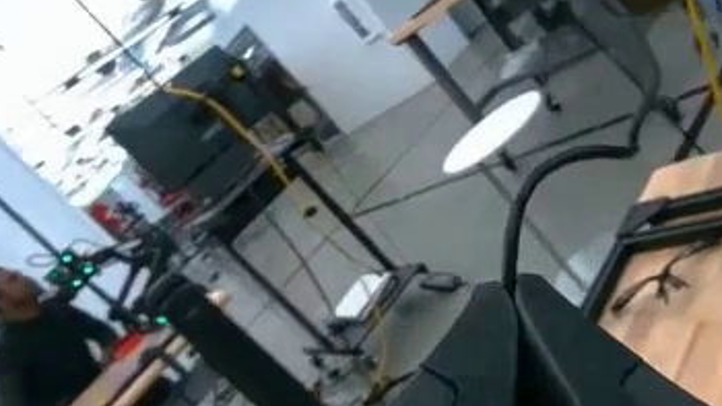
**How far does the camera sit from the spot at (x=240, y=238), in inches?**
~118.1 in

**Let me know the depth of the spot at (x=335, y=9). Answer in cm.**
~514.0 cm

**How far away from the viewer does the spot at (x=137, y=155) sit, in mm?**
~2717 mm

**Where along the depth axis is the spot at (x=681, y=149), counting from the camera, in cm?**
~236.6 cm

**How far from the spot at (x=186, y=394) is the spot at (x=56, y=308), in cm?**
~71.3 cm

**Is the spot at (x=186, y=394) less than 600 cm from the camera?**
yes

